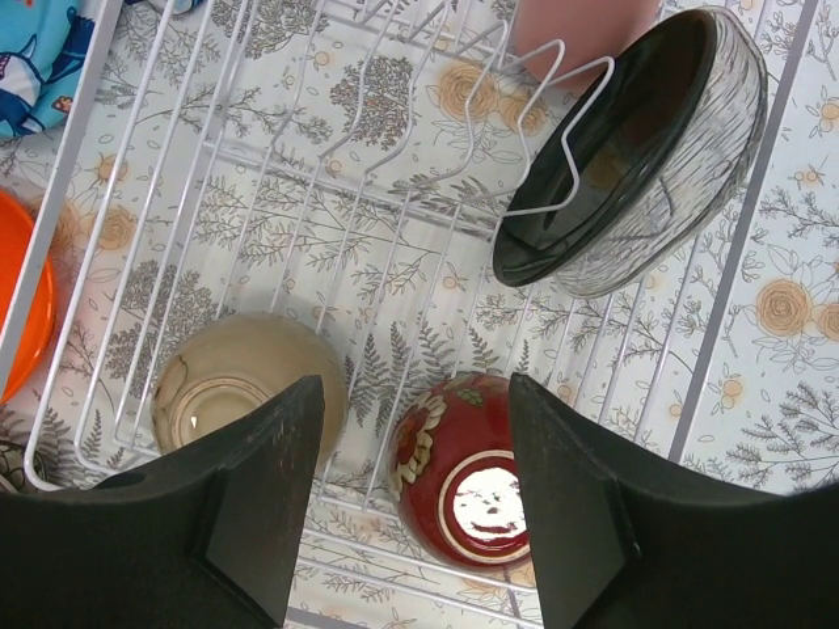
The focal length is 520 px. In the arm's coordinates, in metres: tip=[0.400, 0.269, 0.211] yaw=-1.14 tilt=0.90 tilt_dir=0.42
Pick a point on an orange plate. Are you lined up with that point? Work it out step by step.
Orange plate: at (16, 223)
Spot straight below the gripper: (411, 357)
Offset right in the image ≈ -0.242 m
Offset up in the image ≈ 0.082 m
Image right, in the arm's axes = (cos(yaw), sin(yaw)) = (cos(-1.14), sin(-1.14)) = (0.418, -0.909)
Image up, in the arm's axes = (-sin(yaw), cos(yaw)) = (0.909, 0.418)
Move = offset right × image right + offset up × image up = -0.242 × (0.418, -0.909) + 0.082 × (0.909, 0.418) = (-0.027, 0.254) m
Target = tip + move = (0.400, 0.269) + (-0.027, 0.254) = (0.373, 0.523) m
Length of the move = √((-0.027)² + 0.254²) = 0.255 m
Lined up (within 0.02 m)? 0.255 ≥ 0.02, so no
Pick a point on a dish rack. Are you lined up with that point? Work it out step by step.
Dish rack: at (421, 302)
Spot straight below the gripper: (411, 357)
Offset right in the image ≈ 0.006 m
Offset up in the image ≈ 0.037 m
Image right, in the arm's axes = (cos(yaw), sin(yaw)) = (cos(-1.14), sin(-1.14)) = (0.418, -0.909)
Image up, in the arm's axes = (-sin(yaw), cos(yaw)) = (0.909, 0.418)
Move = offset right × image right + offset up × image up = 0.006 × (0.418, -0.909) + 0.037 × (0.909, 0.418) = (0.036, 0.010) m
Target = tip + move = (0.400, 0.269) + (0.036, 0.010) = (0.436, 0.279) m
Length of the move = √(0.036² + 0.010²) = 0.037 m
Lined up (within 0.02 m)? 0.037 ≥ 0.02, so no
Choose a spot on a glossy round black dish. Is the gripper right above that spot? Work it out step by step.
Glossy round black dish: at (653, 66)
Spot straight below the gripper: (411, 357)
Offset right in the image ≈ 0.109 m
Offset up in the image ≈ 0.139 m
Image right, in the arm's axes = (cos(yaw), sin(yaw)) = (cos(-1.14), sin(-1.14)) = (0.418, -0.909)
Image up, in the arm's axes = (-sin(yaw), cos(yaw)) = (0.909, 0.418)
Move = offset right × image right + offset up × image up = 0.109 × (0.418, -0.909) + 0.139 × (0.909, 0.418) = (0.172, -0.041) m
Target = tip + move = (0.400, 0.269) + (0.172, -0.041) = (0.572, 0.228) m
Length of the move = √(0.172² + (-0.041)²) = 0.177 m
Lined up (within 0.02 m)? 0.177 ≥ 0.02, so no
